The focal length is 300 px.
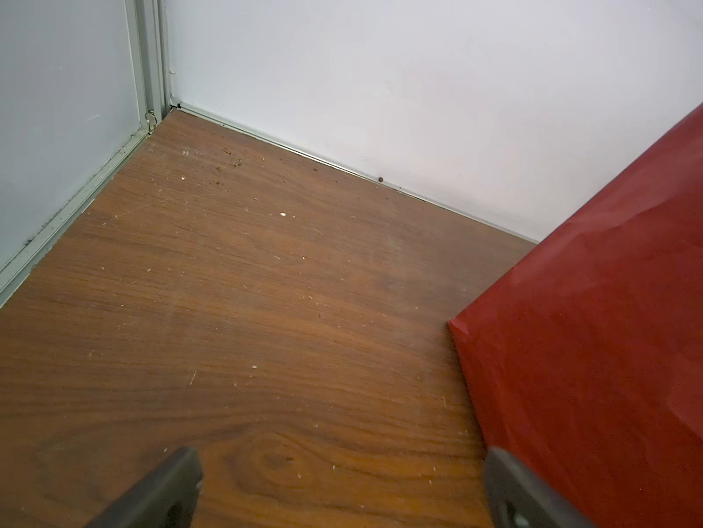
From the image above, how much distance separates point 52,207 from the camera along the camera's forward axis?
252mm

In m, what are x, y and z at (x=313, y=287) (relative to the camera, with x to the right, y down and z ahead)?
(-0.037, 0.022, 0.282)

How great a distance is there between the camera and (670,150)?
0.171m

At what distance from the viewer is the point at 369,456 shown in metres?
0.204

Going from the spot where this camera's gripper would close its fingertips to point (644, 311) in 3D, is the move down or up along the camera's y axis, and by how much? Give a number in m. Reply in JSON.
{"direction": "up", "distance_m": 0.030}

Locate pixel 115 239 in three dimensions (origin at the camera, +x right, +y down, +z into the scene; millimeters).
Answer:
(-197, -19, 237)

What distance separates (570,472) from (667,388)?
0.070m

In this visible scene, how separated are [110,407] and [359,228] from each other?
0.283 meters

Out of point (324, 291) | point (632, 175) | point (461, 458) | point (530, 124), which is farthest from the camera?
point (530, 124)

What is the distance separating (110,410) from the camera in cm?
16.5

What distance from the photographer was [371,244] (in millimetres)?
360

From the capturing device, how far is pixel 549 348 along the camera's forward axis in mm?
208

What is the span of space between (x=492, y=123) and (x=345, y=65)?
22.9 centimetres

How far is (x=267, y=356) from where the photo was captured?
0.727 ft

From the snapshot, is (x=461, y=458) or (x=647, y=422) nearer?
(x=647, y=422)

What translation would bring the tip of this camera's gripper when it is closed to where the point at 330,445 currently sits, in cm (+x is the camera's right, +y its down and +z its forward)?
(-1.0, 6.3, 10.6)

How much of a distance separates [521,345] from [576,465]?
0.076 meters

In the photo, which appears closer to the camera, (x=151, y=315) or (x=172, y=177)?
(x=151, y=315)

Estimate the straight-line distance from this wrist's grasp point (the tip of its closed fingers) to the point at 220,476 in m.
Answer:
0.119

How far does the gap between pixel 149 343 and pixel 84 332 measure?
4.0cm

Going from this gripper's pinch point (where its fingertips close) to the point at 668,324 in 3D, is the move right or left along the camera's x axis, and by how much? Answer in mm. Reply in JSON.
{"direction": "right", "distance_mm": 162}

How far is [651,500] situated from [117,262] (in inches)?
13.99

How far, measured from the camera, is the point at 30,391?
15.6 centimetres

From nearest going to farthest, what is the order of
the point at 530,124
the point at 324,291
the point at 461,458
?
the point at 461,458
the point at 324,291
the point at 530,124

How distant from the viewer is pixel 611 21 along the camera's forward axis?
0.389 m

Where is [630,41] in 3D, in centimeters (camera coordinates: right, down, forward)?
(35.3, -26.5, 40.4)
